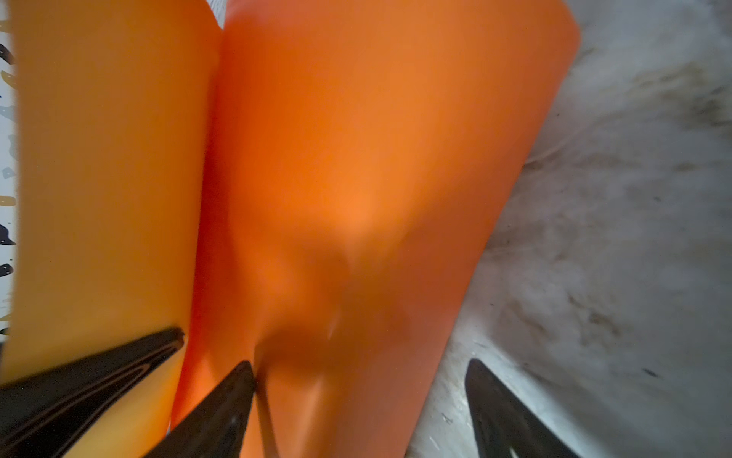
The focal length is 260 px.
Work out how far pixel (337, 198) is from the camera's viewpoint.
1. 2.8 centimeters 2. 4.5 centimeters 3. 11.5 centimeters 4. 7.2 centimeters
4

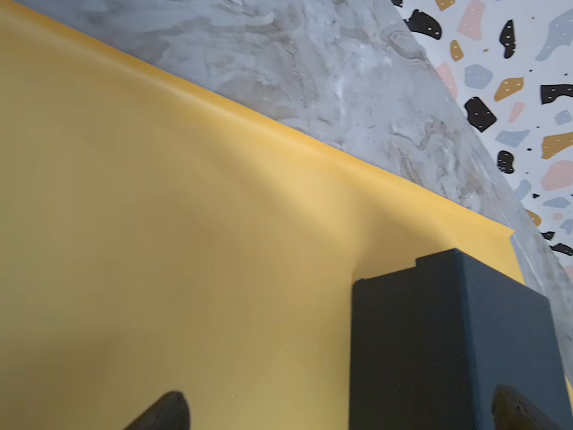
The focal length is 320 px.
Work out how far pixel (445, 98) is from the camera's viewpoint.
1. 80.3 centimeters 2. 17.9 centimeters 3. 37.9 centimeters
3

